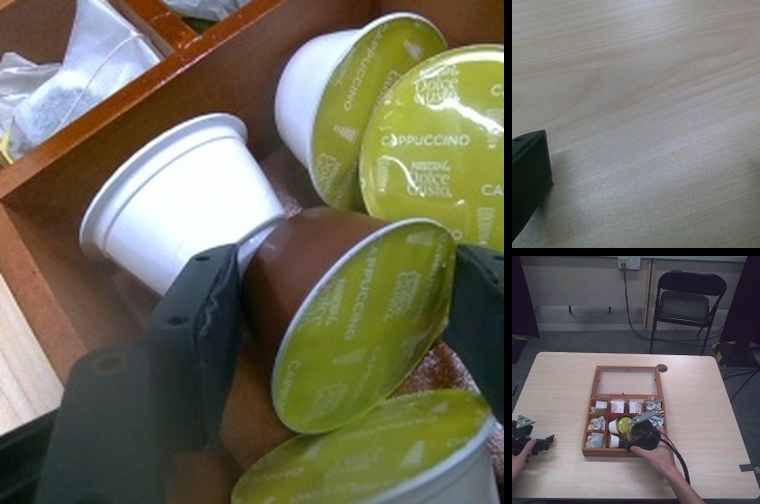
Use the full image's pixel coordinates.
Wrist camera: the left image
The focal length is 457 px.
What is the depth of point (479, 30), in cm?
11.7
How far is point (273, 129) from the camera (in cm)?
14.5
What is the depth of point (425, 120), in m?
0.109
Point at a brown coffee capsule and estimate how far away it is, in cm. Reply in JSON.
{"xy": [356, 315], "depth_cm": 7.9}
